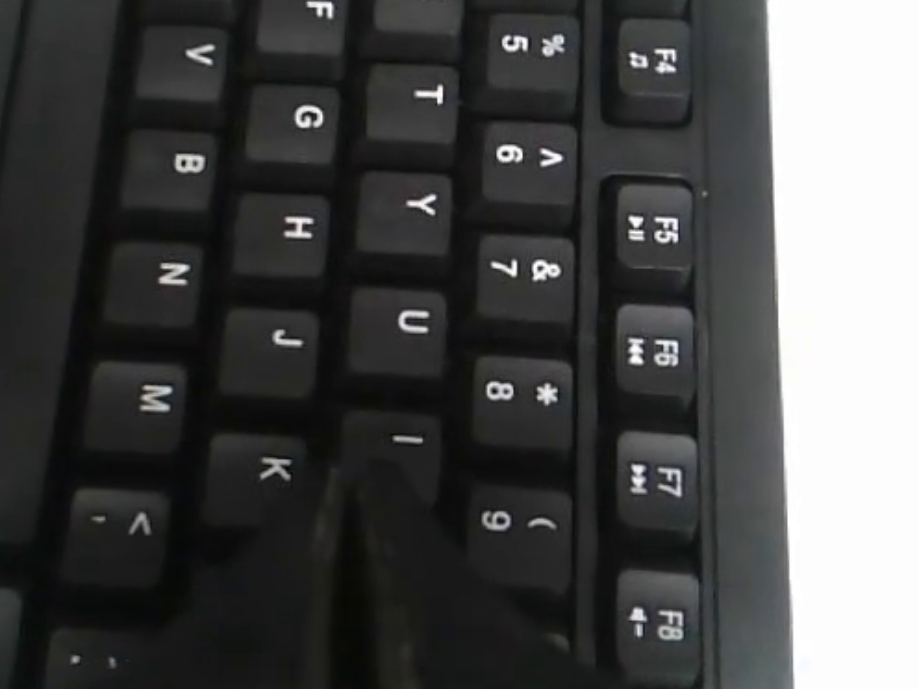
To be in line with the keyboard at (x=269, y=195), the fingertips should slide 1.2 centimeters to the left.
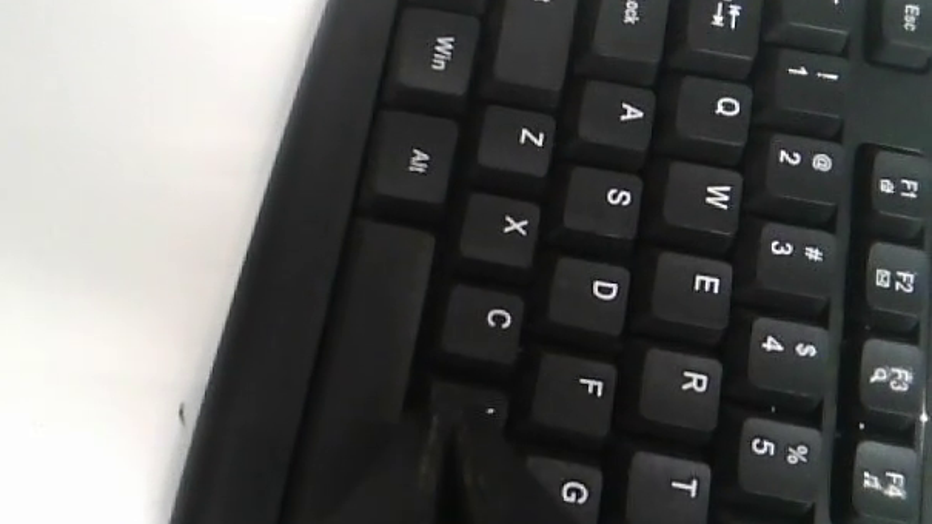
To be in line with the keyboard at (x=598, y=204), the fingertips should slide 3.1 centimeters to the right.
